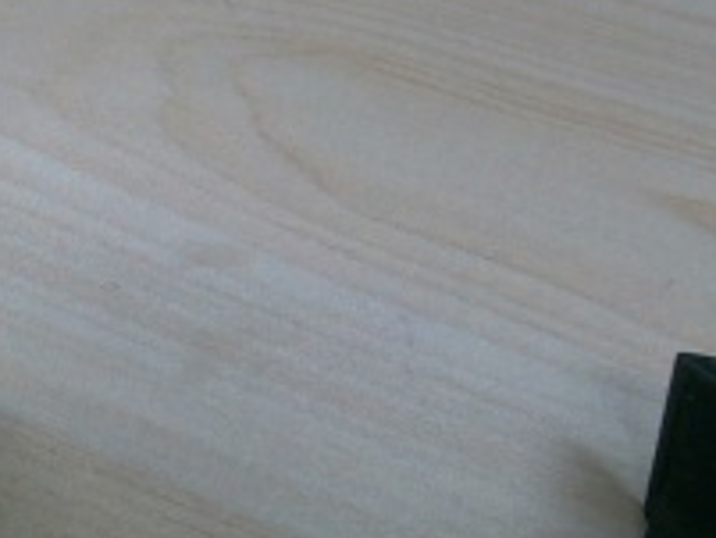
### From where this photo was taken, how far away is the spot at pixel (625, 347) in mm? Answer in a sentence.
From where the picture was taken, the spot at pixel (625, 347) is about 138 mm away.

### The spot at pixel (432, 443) — depth in mm? Answer in a sentence.
Looking through the camera, the spot at pixel (432, 443) is about 123 mm away.

### does the camera sit more than 260 mm from the spot at pixel (112, 101)
Write 1 for yes and 0 for no.
0

### So how far away from us is the spot at pixel (87, 133) in this picture in mm? Answer in a sentence.
The camera sees the spot at pixel (87, 133) at a depth of 144 mm.

